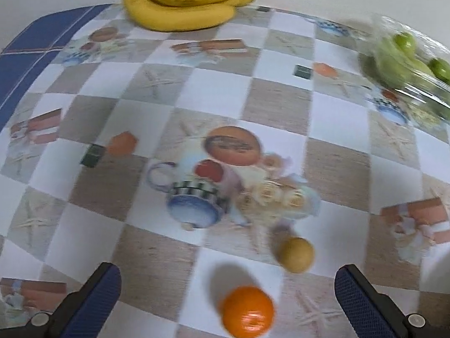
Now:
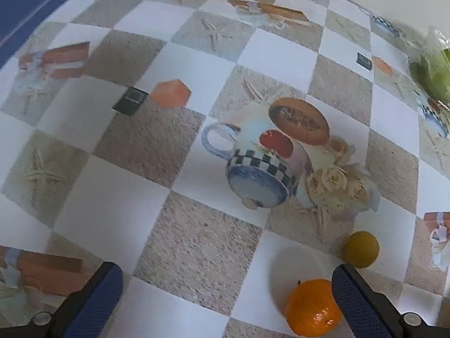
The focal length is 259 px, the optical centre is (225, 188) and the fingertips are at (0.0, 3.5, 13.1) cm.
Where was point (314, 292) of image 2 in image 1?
[243, 299]
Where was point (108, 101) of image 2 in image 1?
[76, 158]
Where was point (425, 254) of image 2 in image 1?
[387, 250]
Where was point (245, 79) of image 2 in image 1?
[182, 119]
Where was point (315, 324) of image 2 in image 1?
[242, 326]
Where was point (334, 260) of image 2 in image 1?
[271, 268]
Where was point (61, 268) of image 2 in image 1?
[51, 291]
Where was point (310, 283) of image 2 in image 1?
[240, 291]
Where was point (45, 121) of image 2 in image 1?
[33, 179]
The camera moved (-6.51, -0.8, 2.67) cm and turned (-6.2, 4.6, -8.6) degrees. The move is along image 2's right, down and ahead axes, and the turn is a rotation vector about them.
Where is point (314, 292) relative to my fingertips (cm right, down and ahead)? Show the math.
Same point in image 1: (243, 299)
Lens distortion: too large to triangulate
Estimated depth ~ 13.4 cm
Right of the camera ~ 5.1 cm
Down from the camera ~ 5.9 cm
From the fingertips = (right, down, depth) - fingertips = (5.1, 5.9, 13.4) - (0.0, 3.5, 13.1) = (5.1, 2.4, 0.3) cm
Is that point where the fingertips would close? no
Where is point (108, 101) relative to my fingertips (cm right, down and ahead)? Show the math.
Same point in image 1: (76, 158)
Lens distortion: too large to triangulate
Estimated depth ~ 18.3 cm
Right of the camera ~ -9.4 cm
Down from the camera ~ -7.0 cm
From the fingertips = (right, down, depth) - fingertips = (-9.4, -7.0, 18.3) - (0.0, 3.5, 13.1) = (-9.4, -10.5, 5.2) cm
Is that point where the fingertips would close? no
